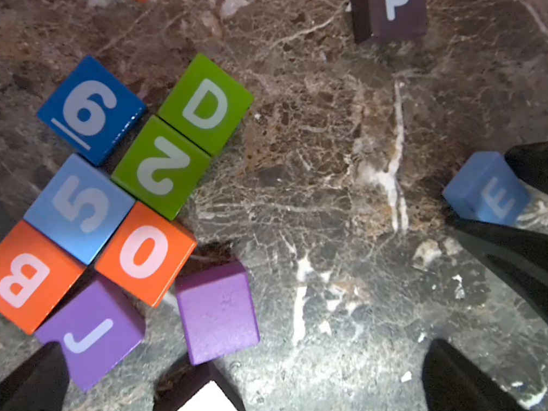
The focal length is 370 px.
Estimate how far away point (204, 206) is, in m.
0.165
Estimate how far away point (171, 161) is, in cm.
14.7
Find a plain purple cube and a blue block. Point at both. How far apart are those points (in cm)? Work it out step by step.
Plain purple cube: at (214, 297), depth: about 15.1 cm
Blue block: at (91, 110), depth: about 14.1 cm
Difference in the image plane: about 8.5 cm
Depth difference = 15.1 - 14.1 = 1.0 cm
Total distance = sqrt(difference in the image plane^2 + depth difference^2) = sqrt(8.5^2 + 1.0^2) = 8.6 cm
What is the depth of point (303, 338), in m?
0.175
